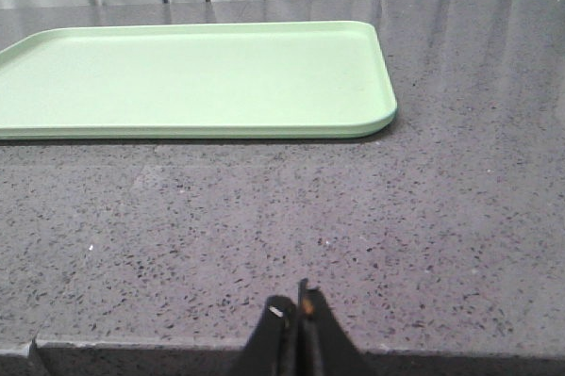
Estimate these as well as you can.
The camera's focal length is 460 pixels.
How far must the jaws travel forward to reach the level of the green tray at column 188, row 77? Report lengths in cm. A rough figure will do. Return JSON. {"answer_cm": 32}
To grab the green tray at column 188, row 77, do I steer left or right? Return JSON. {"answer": "left"}
